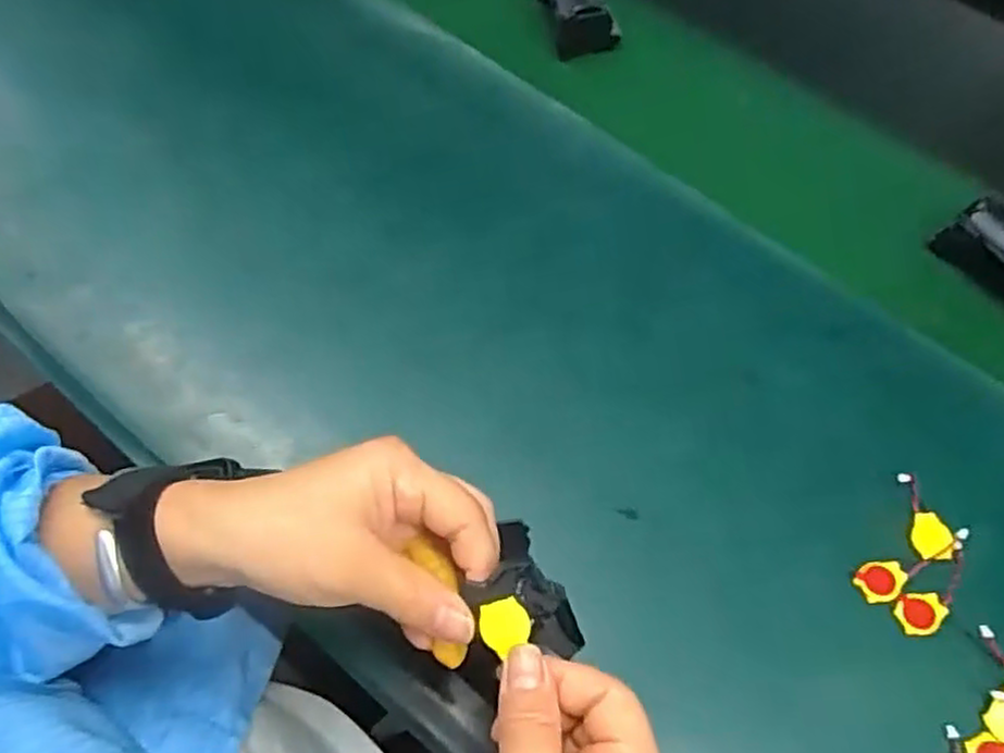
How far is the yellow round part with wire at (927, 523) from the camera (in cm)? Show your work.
Endpoints: (897, 479), (953, 557)
Physical span ≈ 5.1 cm
Apparent span = √((953 - 897)² + (557 - 479)²) = 96 px
Focal length ≈ 780 px
Distance = focal length · physical span / apparent span = 780 · 5.1 / 96 = 41.4 cm
